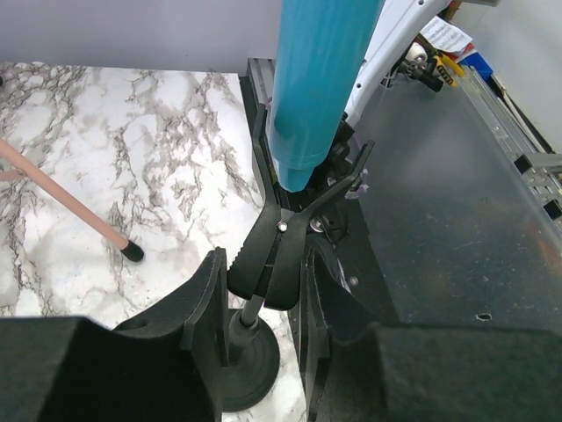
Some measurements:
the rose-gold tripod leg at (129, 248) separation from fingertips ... 321 mm
